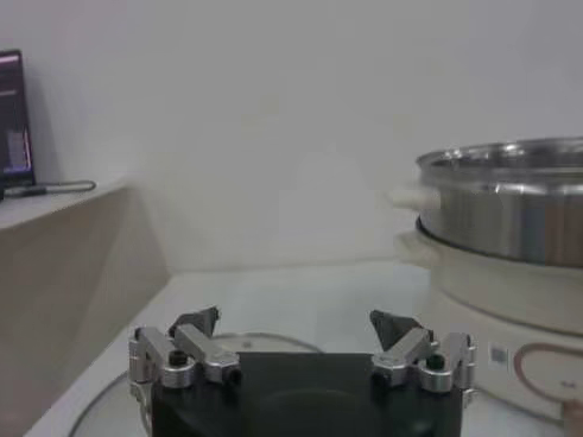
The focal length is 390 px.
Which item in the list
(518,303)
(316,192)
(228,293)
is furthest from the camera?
(316,192)

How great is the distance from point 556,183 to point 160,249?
697 mm

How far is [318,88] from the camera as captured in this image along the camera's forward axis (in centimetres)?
70.8

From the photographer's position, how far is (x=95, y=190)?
2.041 ft

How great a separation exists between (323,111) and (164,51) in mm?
319

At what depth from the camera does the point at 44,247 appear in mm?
829

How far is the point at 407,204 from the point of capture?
1.275ft

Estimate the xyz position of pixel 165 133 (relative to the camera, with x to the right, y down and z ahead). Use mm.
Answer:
(-245, -165, 753)

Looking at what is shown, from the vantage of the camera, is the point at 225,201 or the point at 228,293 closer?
the point at 228,293

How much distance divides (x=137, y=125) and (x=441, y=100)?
56.9 centimetres

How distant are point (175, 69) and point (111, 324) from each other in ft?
1.847

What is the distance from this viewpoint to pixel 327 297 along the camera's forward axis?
0.628 m

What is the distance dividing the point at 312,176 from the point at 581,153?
1.332ft

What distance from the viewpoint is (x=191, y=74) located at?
0.727m

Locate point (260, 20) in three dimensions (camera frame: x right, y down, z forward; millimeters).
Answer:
(-56, -353, 696)

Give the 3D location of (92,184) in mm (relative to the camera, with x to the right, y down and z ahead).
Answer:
(-334, -57, 642)

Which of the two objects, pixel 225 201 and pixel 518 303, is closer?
pixel 518 303

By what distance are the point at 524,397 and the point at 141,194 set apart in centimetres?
70.1

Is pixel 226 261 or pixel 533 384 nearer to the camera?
pixel 533 384

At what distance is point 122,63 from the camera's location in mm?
736

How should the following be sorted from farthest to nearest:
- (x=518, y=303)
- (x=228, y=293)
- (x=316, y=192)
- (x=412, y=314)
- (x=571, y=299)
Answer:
1. (x=316, y=192)
2. (x=228, y=293)
3. (x=412, y=314)
4. (x=518, y=303)
5. (x=571, y=299)

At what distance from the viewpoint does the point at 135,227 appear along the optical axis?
79.7 centimetres

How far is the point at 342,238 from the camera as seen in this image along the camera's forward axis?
0.757 m
